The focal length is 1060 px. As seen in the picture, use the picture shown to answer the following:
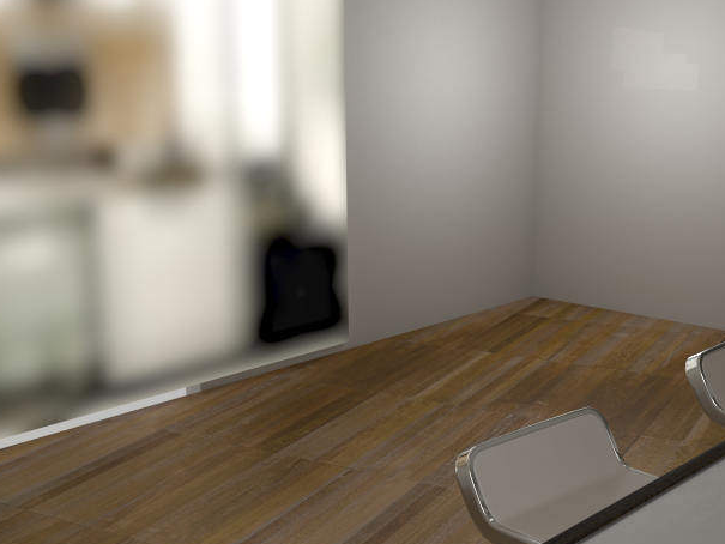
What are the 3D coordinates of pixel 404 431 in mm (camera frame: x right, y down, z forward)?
(175, 670, 4426)

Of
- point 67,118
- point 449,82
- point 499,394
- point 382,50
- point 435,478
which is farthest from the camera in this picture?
point 449,82

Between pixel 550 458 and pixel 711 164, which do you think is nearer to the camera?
pixel 550 458

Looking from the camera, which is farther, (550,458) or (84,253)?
(84,253)

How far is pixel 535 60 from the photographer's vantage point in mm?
6544

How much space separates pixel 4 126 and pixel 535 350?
115 inches

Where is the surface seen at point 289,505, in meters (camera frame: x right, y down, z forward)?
(-0.26, 0.82, 3.71)

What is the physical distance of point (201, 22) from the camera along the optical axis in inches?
185

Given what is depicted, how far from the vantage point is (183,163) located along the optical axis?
4.73 meters

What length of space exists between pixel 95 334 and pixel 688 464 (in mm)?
3732

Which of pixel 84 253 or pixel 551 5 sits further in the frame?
pixel 551 5

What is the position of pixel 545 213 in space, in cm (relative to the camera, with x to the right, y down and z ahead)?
(115, -36, 672)

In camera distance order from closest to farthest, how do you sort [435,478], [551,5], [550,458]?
[550,458] < [435,478] < [551,5]

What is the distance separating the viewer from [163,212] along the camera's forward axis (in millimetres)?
4685

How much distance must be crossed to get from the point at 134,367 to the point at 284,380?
792mm

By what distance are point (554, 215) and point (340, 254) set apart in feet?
5.78

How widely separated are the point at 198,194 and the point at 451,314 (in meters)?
2.04

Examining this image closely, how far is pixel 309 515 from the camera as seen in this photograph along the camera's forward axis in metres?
3.62

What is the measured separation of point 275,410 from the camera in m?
4.71

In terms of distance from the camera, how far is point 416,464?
4073 mm

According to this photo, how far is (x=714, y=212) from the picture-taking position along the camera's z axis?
593 cm

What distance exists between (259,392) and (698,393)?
282 centimetres

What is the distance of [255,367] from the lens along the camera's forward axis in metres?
5.19
